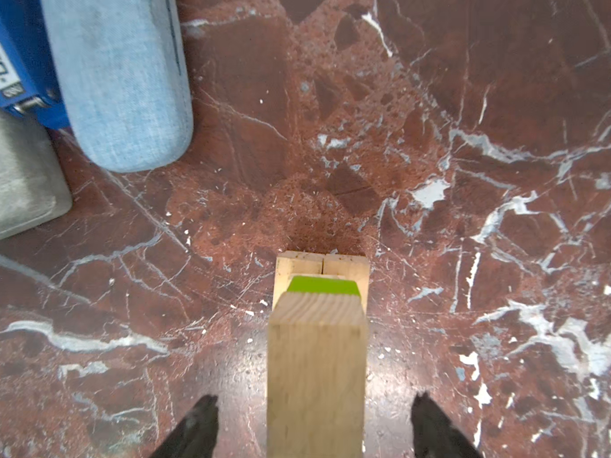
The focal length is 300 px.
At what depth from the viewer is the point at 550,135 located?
0.172m

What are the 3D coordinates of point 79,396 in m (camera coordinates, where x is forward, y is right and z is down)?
(0.209, -0.157, 0.109)

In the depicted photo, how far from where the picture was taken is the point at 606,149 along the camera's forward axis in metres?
0.169

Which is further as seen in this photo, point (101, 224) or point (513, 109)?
point (101, 224)

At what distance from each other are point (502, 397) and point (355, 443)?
15.3 centimetres

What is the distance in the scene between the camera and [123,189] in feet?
0.644

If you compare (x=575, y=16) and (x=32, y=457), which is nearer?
(x=575, y=16)

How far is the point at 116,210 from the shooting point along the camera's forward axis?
0.648 ft

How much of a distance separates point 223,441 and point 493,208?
22.3cm

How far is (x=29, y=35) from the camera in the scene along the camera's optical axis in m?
0.167

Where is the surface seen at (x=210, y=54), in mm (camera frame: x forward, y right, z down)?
(185, -57, -98)

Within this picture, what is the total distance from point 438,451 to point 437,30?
19.2cm

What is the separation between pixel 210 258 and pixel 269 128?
0.280 ft

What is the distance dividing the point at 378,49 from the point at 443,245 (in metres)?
0.115

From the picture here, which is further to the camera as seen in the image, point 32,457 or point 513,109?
point 32,457

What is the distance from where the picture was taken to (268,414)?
0.087 metres

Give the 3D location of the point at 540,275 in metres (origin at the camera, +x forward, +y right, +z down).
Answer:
(0.177, 0.141, 0.026)

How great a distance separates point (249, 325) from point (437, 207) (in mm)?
137

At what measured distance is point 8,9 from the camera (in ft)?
0.522

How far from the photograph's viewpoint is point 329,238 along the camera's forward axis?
18.7 centimetres

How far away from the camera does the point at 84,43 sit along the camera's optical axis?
0.501 ft
